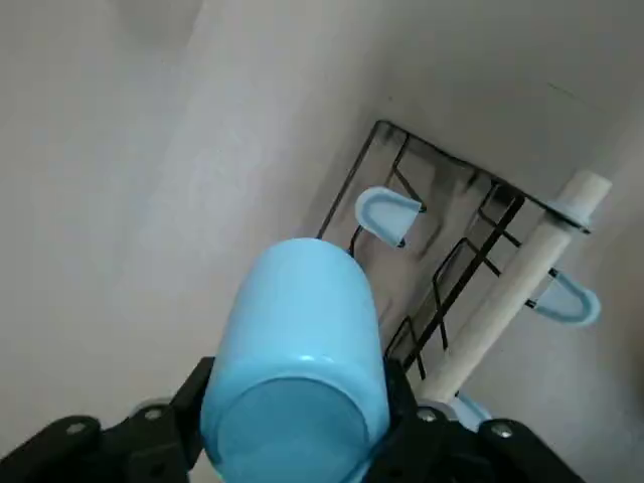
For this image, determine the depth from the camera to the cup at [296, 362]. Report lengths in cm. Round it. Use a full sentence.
The estimated depth of the cup at [296, 362] from the camera is 11 cm.
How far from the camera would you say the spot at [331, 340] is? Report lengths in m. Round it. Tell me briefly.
The spot at [331, 340] is at a depth of 0.12 m.
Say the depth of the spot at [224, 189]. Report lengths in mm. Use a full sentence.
The distance from the camera to the spot at [224, 189] is 320 mm.
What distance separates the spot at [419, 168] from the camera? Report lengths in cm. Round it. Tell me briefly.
The spot at [419, 168] is at a depth of 31 cm.
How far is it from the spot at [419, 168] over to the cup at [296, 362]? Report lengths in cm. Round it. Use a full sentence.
As the crow flies, the spot at [419, 168] to the cup at [296, 362] is 24 cm.
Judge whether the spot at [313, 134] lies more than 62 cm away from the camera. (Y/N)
N
